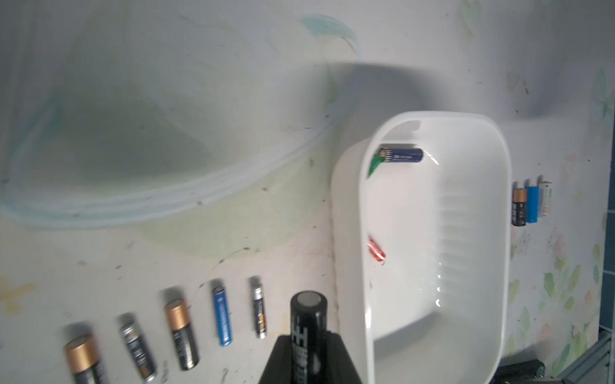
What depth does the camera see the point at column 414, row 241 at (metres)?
About 0.248 m.
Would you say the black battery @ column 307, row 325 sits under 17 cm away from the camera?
Yep.
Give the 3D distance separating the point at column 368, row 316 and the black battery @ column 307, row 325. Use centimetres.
About 9.6 cm.
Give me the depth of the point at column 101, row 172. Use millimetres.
About 151 mm.
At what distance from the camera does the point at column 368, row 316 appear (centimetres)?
About 15.5 cm.
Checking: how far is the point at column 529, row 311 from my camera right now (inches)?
About 14.0 in.
